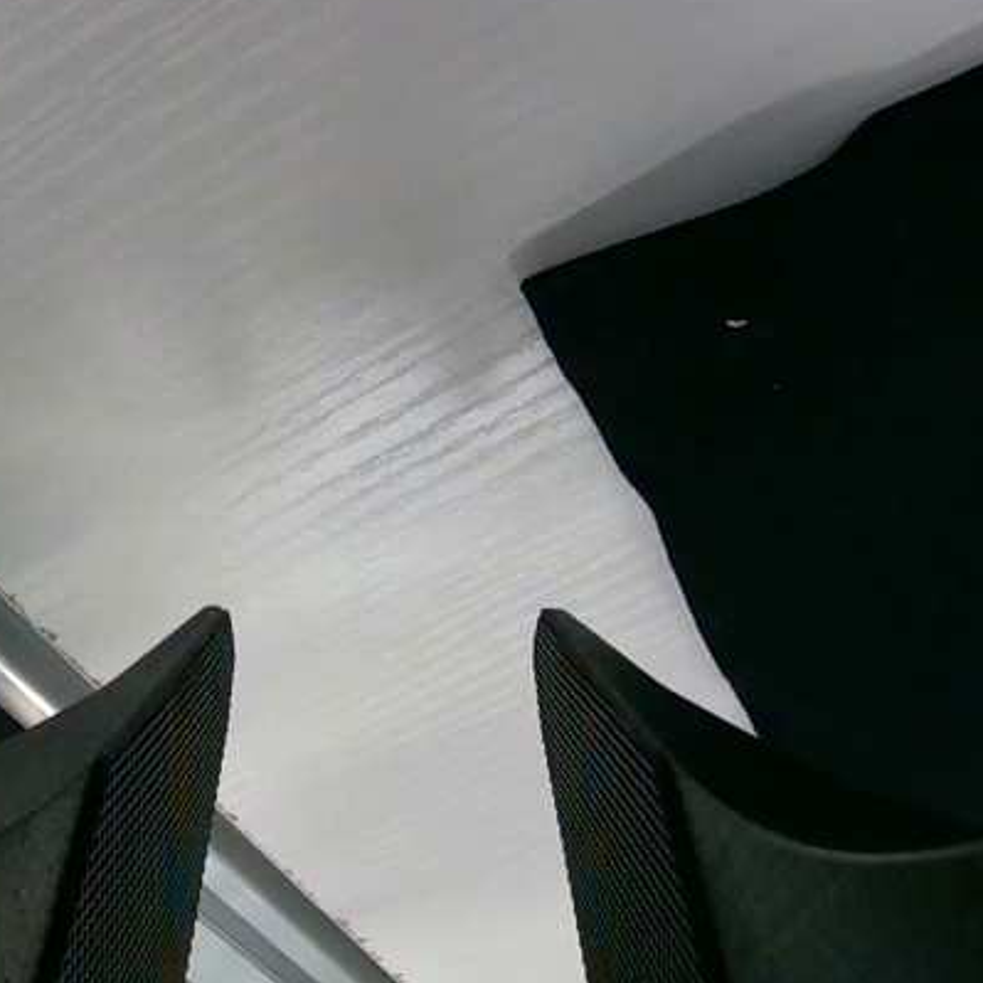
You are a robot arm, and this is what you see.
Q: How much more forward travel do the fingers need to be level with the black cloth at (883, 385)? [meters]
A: 0.05
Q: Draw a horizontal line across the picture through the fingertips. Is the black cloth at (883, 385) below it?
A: no
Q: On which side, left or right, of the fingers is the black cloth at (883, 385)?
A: right
